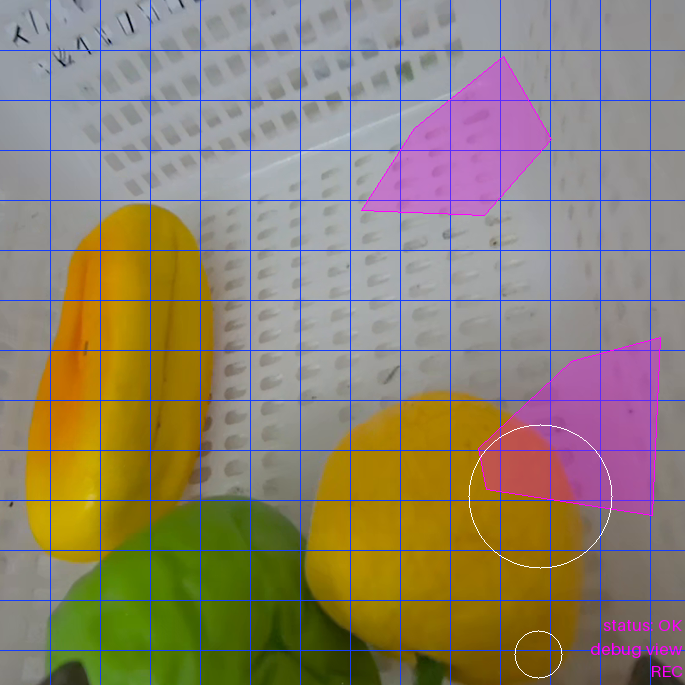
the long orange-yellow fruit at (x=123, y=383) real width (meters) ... 0.058
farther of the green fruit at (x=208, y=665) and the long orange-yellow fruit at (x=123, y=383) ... long orange-yellow fruit
